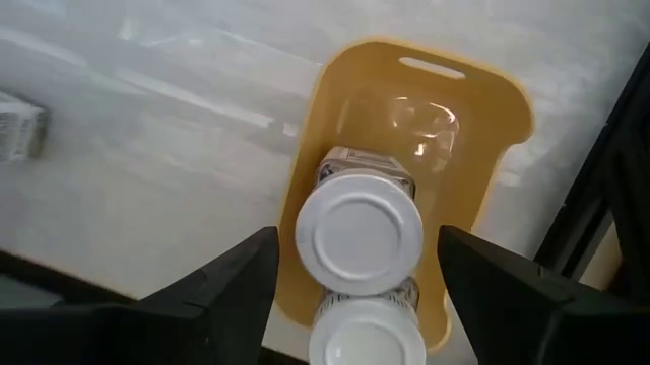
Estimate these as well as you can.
Q: What's the offset between my fingertips and the orange tray at (508, 91), per axis of my own frame in m? Return JSON. Positive means left and down and forward.
A: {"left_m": -0.070, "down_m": -0.042, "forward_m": 0.060}
Q: How far left/right must the TCP travel to sit in line with the white-lidded jar at (358, 235) in m? Return JSON. Count left as positive.
A: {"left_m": 0.001}
Q: how far ahead along the gripper direction is the white-lidded jar at (358, 235)
Measure in m. Return JSON.
A: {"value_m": 0.009}
